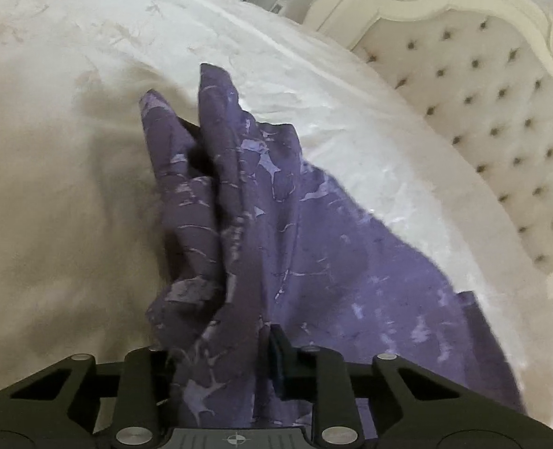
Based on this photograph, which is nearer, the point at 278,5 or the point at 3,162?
the point at 3,162

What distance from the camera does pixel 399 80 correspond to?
4.365 feet

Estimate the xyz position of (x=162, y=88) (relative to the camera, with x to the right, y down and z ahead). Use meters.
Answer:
(-0.110, -0.139, 0.321)

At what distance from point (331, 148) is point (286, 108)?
9.2 centimetres

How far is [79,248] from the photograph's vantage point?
160mm

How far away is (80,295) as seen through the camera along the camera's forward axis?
0.145 metres

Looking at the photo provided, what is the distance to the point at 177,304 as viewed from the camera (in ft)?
0.438

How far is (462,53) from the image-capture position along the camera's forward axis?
1.165 metres

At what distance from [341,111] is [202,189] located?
62.6 centimetres

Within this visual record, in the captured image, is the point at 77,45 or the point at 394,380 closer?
the point at 394,380

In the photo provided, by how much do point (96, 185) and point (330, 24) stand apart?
5.026ft

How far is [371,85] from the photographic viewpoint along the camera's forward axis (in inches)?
43.58

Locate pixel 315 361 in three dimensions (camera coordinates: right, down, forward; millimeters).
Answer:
(12, 40, 97)

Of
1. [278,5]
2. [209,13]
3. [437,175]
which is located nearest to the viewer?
[209,13]

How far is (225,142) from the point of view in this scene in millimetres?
181

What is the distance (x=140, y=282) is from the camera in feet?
0.567
